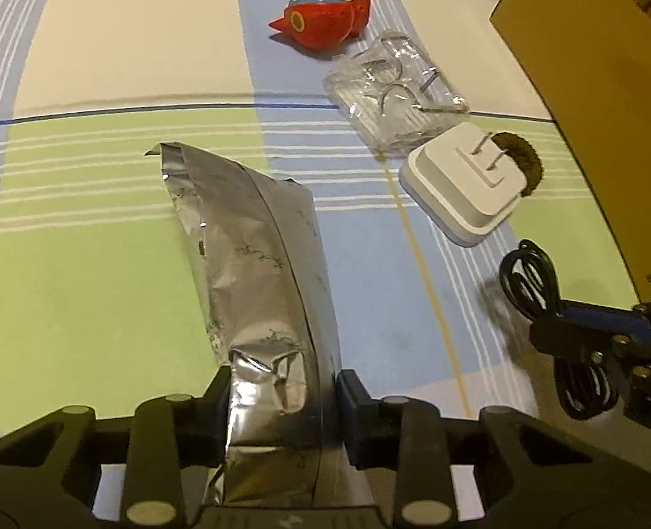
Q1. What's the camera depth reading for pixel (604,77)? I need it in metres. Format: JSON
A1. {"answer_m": 0.289}

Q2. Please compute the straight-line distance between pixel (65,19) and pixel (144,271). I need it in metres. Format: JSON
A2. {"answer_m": 0.202}

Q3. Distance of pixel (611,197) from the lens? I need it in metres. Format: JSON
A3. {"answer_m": 0.307}

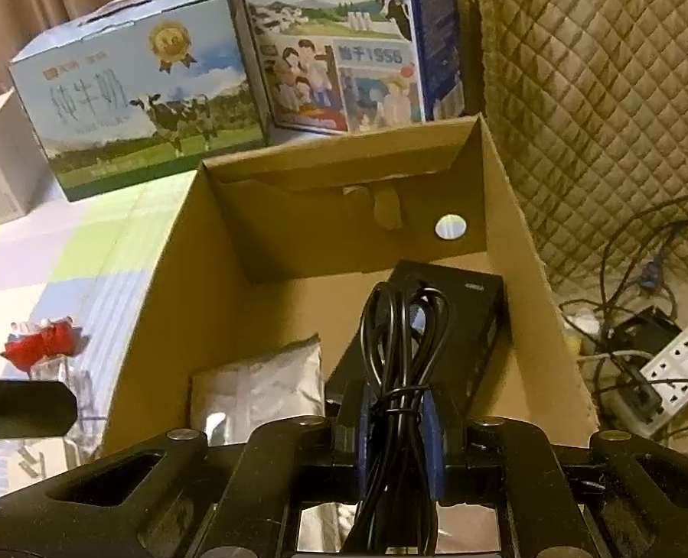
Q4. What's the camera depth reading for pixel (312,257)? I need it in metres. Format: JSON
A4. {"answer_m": 0.470}

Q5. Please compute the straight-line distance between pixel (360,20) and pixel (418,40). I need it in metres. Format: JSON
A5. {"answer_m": 0.065}

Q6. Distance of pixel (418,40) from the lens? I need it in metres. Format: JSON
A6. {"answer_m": 0.516}

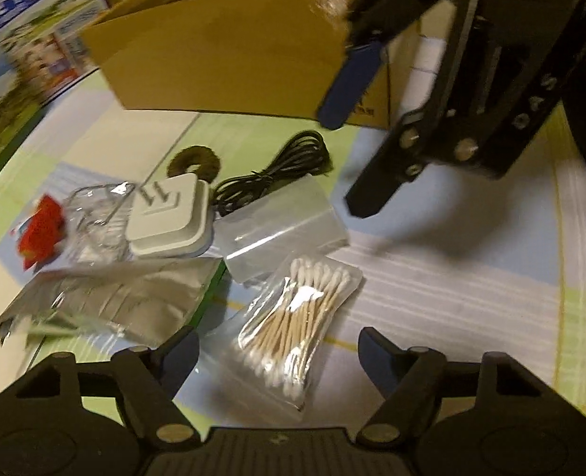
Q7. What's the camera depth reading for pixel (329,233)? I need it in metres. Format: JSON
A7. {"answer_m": 0.225}

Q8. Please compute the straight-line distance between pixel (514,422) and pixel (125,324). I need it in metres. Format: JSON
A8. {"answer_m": 0.176}

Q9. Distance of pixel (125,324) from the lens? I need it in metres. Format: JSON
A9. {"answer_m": 0.168}

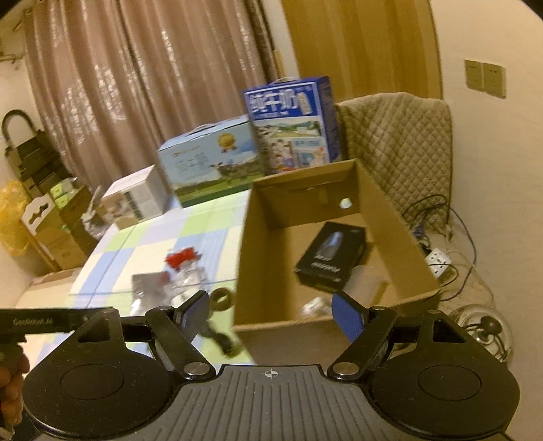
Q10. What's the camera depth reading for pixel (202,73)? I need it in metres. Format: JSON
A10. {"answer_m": 1.292}

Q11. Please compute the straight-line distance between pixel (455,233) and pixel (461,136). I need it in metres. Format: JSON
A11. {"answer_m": 0.366}

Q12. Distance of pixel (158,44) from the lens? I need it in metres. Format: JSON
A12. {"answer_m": 1.122}

